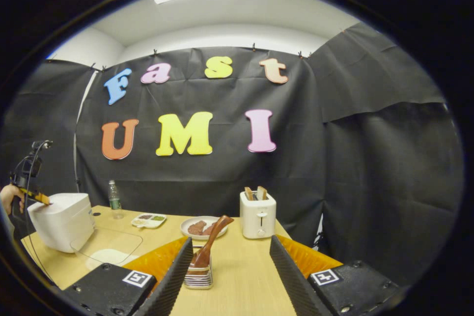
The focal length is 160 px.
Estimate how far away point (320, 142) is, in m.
0.88
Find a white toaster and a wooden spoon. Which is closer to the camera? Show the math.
White toaster: at (257, 211), depth: about 54.0 cm
Wooden spoon: at (200, 260), depth: about 30.8 cm
Depths: 30.8 < 54.0
Closer to the camera: wooden spoon
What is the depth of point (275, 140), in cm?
89.9
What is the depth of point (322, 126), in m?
0.87
